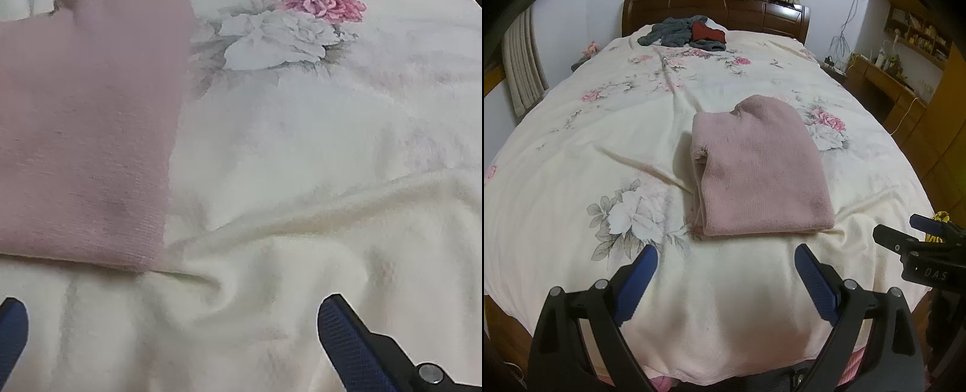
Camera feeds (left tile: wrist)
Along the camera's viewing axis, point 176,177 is 27 centimeters out.
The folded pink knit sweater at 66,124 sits 23 centimeters from the camera.
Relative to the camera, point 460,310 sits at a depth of 25 centimeters.
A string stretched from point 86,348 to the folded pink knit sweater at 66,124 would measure 16 centimeters.
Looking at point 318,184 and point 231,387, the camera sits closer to point 231,387.
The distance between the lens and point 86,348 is 21 centimeters.
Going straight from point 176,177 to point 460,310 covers 26 centimeters.
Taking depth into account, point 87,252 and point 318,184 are 18 centimeters apart.
